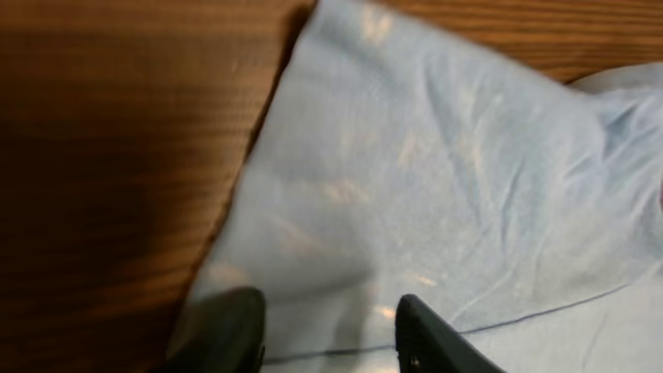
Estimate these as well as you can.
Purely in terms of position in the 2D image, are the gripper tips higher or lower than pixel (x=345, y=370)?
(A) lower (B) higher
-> B
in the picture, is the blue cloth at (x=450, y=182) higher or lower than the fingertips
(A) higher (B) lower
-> A
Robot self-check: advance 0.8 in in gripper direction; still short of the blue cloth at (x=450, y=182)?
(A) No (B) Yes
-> B
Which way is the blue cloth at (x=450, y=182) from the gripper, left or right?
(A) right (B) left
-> A
